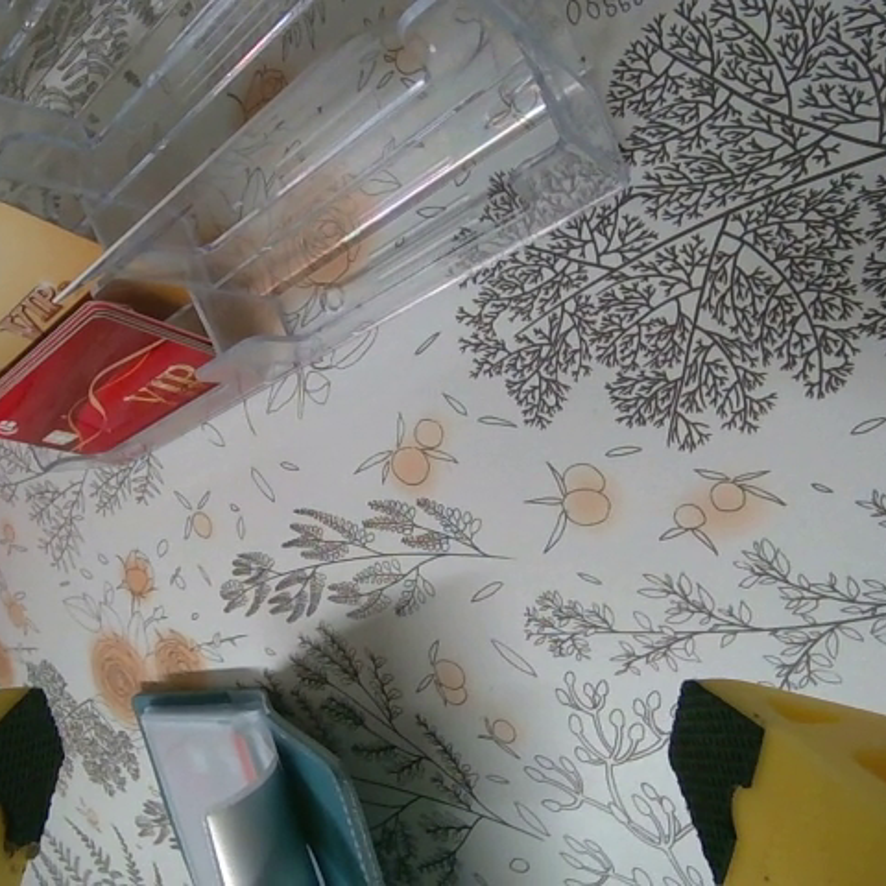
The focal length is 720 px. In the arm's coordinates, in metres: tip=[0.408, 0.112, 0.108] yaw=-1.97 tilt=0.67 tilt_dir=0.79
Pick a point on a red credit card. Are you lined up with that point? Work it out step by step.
Red credit card: pixel (113, 370)
Where the gripper would land if it went straight down: (600, 525)
Gap right in the image ≈ -0.123 m
Gap up in the image ≈ 0.034 m
Image right, in the arm's axes = (cos(yaw), sin(yaw)) = (cos(-1.97), sin(-1.97)) = (-0.389, -0.921)
Image up, in the arm's axes = (-sin(yaw), cos(yaw)) = (0.921, -0.389)
Move = gap right × image right + gap up × image up = -0.123 × (-0.389, -0.921) + 0.034 × (0.921, -0.389) = (0.079, 0.100) m
Goal = tip + move = (0.408, 0.112) + (0.079, 0.100) = (0.487, 0.212) m
Length of the move = √(0.079² + 0.100²) = 0.127 m
Lined up (within 0.02 m)? 0.127 ≥ 0.02, so no
